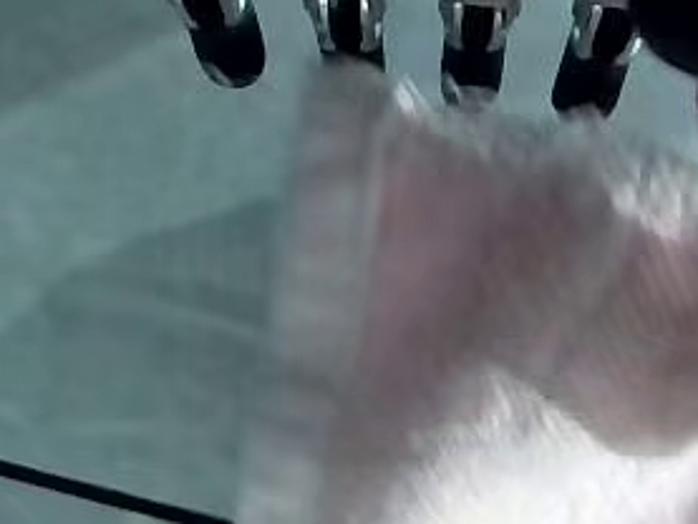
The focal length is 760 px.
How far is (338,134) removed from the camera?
161mm

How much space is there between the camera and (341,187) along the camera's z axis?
6.33 inches

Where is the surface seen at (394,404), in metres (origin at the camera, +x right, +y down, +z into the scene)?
(0.010, 0.029, 0.157)

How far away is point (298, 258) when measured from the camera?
166 mm

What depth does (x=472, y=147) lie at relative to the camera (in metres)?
0.149

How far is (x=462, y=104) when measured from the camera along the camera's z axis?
15.2 centimetres

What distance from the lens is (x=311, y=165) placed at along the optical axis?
16.6cm

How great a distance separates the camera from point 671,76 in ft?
0.455

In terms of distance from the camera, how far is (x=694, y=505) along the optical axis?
13.5cm

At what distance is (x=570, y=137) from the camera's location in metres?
0.142
